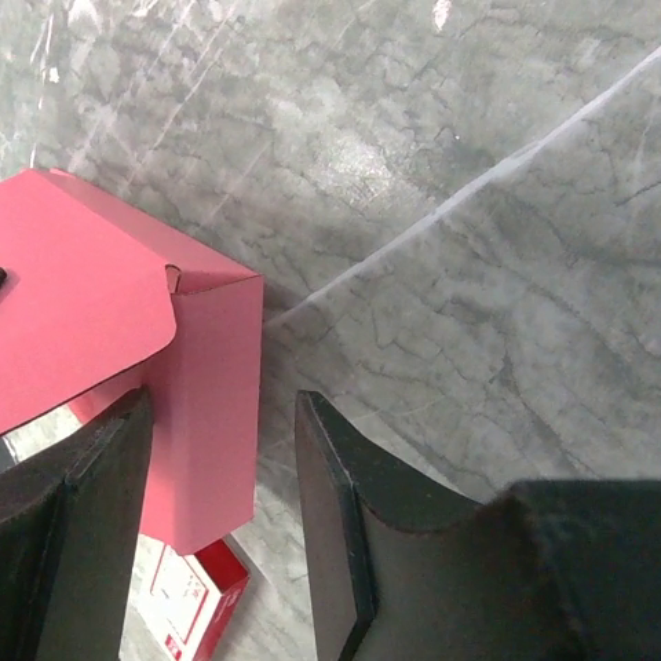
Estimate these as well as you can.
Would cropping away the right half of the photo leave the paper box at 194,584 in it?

Yes.

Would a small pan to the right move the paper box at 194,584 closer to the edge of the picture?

Yes.

